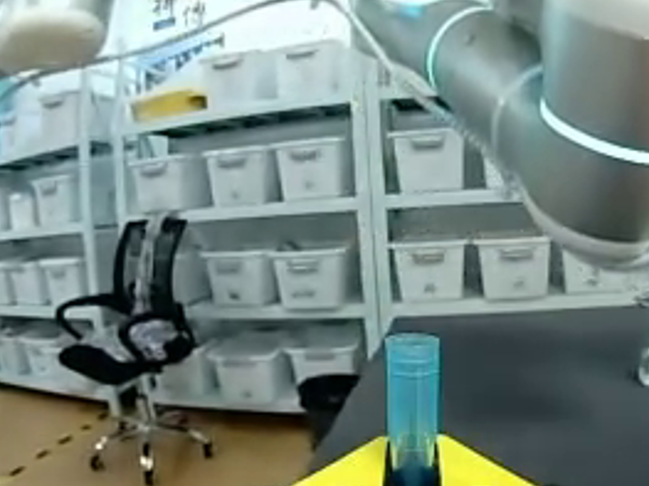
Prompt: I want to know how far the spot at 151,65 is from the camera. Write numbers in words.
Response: two hundred seventy-seven centimetres

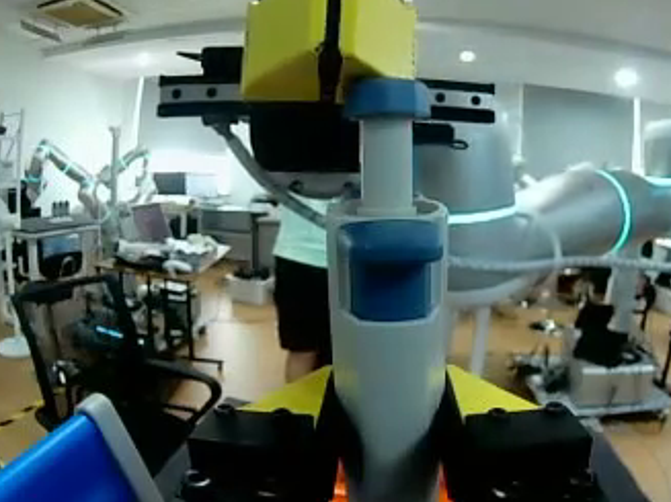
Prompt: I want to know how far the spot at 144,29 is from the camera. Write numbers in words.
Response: three hundred seventy-two centimetres

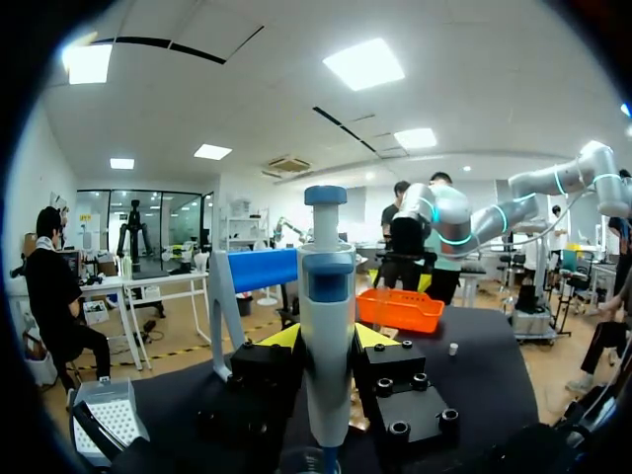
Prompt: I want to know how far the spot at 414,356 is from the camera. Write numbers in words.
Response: seven centimetres

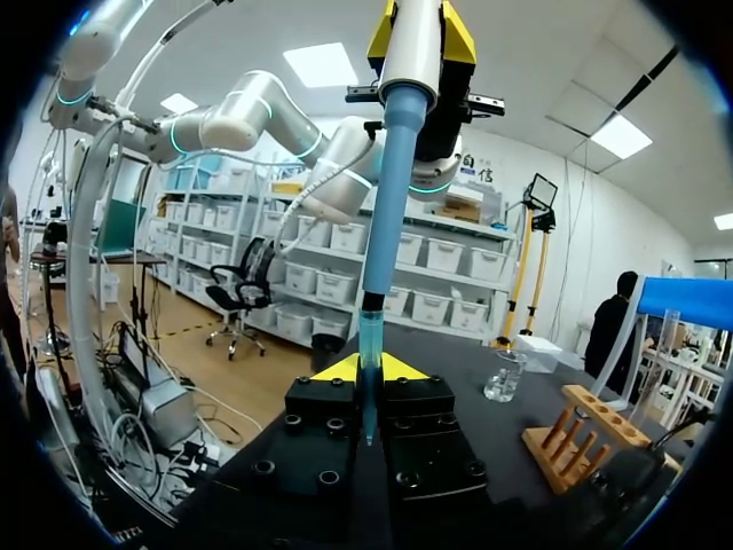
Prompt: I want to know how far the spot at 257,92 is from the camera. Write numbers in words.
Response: thirty-five centimetres

